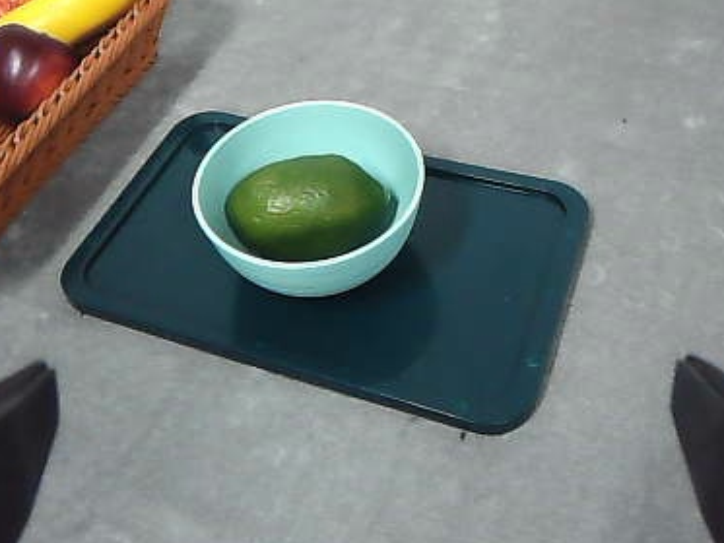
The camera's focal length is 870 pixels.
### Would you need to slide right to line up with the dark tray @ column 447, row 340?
yes

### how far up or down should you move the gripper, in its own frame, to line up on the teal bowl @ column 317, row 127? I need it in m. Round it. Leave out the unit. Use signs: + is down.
0.08

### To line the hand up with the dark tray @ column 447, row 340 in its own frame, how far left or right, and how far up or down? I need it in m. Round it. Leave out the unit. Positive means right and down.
0.04, 0.16

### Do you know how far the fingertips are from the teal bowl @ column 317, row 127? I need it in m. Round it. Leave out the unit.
0.38

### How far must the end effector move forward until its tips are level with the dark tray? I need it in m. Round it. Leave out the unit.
0.28

